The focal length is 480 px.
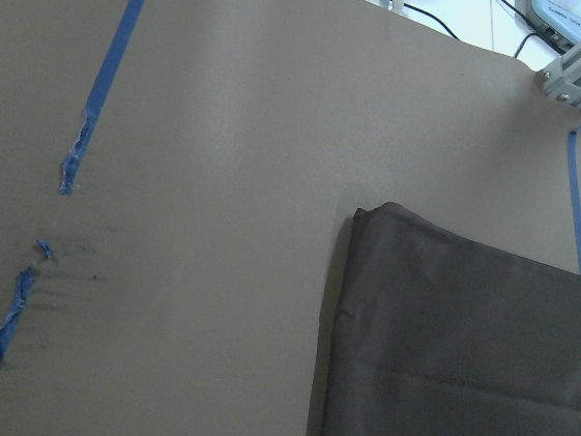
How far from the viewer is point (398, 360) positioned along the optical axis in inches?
12.27

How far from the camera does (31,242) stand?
0.872 feet

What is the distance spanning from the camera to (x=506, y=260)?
377 mm

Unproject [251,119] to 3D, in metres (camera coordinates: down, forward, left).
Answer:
(-0.070, 0.346, 0.028)

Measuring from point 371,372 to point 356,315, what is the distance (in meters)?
0.04

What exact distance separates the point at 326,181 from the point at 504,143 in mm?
185

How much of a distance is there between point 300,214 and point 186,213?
0.253ft

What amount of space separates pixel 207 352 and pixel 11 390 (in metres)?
0.10

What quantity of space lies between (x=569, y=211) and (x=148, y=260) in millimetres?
357

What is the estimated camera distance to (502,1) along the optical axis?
697 mm

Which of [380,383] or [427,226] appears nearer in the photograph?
[380,383]

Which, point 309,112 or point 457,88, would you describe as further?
point 457,88

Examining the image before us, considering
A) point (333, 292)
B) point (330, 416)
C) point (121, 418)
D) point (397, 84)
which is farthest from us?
point (397, 84)

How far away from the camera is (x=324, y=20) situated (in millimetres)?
409

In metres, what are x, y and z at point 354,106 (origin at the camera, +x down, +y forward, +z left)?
(-0.088, 0.384, -0.051)

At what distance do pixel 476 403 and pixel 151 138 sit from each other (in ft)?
0.91

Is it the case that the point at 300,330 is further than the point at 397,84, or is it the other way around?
the point at 397,84

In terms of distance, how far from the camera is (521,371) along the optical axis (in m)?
0.34

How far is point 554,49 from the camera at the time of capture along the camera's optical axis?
688 mm

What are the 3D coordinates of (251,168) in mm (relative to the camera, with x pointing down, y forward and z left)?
(-34, 331, 27)

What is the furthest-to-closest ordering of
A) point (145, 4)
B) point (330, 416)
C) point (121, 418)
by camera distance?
point (145, 4) → point (330, 416) → point (121, 418)

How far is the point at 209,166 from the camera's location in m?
0.32

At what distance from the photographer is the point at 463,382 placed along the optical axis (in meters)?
0.32
